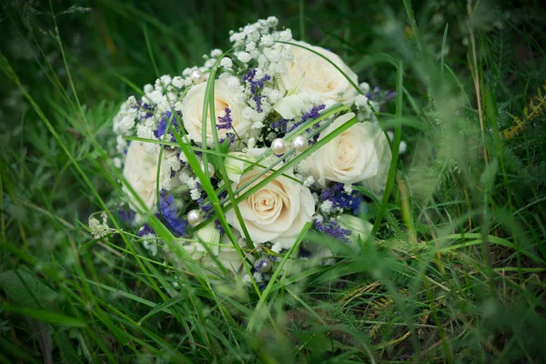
How far off is the white rose near (273,207) from the wedding bouquet near (253,153), in m? Return JSON.
=> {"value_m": 0.046}
Estimate the physical length of the purple flower sprig near (256,86) from the picture. Answer in m. Return JSON.
=> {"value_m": 0.036}
the wedding bouquet how wide
Answer in m. Return JSON.
=> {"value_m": 0.207}
Looking at the picture, what's the actual width of the purple flower sprig near (256,86), in m? Return JSON.
=> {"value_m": 0.018}
Could you tell me whether the white rose near (273,207) would fit into a gap 0.087 m wide? Return JSON.
=> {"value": true}
From the image, estimate how long the lavender colored flower near (171,215) really is. Answer in m. Return JSON.
=> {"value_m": 0.039}
